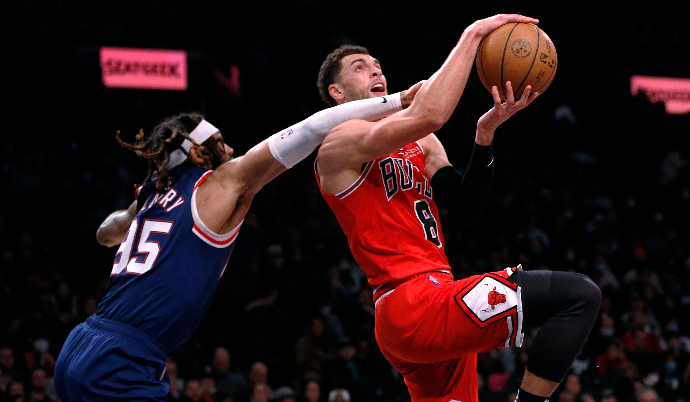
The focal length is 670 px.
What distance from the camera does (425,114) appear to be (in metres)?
2.89

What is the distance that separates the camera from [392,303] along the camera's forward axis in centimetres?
311

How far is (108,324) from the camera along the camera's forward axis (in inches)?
116

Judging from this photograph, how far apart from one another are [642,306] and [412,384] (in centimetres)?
829

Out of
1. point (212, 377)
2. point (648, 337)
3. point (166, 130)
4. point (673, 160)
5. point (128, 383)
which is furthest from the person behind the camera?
point (673, 160)

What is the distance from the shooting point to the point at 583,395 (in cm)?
787

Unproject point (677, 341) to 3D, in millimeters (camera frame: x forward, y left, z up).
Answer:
(9961, -4941, -2081)

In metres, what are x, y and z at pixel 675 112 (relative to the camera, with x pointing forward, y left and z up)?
(16.50, -8.13, 2.19)

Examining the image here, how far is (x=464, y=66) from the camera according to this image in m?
2.96

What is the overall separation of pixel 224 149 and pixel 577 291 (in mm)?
1848

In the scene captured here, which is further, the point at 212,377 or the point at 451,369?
the point at 212,377

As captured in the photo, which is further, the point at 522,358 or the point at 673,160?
the point at 673,160

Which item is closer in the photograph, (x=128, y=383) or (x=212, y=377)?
(x=128, y=383)

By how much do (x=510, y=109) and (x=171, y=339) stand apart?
1.87 metres

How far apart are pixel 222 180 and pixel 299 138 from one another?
0.41 m

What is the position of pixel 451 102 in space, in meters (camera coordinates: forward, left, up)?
(2.93, -0.46, 0.43)

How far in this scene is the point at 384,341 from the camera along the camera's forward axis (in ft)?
10.4

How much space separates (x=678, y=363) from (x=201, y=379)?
6.56 m

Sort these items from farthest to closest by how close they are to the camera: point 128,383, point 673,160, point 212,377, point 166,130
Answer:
point 673,160
point 212,377
point 166,130
point 128,383

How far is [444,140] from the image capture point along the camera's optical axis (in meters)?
14.2

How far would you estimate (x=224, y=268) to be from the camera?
3.24 meters

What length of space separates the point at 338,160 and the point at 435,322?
2.87ft

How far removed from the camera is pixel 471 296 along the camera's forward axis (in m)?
2.92
